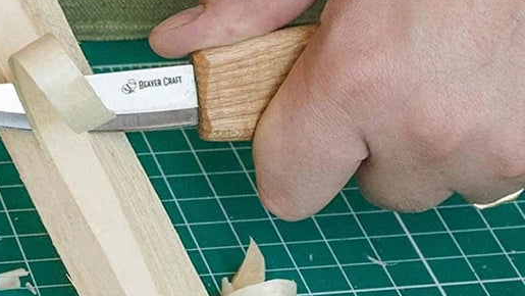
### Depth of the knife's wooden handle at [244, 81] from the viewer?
58.8 cm

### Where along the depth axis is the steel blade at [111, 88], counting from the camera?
57.4 cm

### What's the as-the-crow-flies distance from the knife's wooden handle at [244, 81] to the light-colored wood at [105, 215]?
5.5 cm

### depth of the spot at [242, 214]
64.7 cm

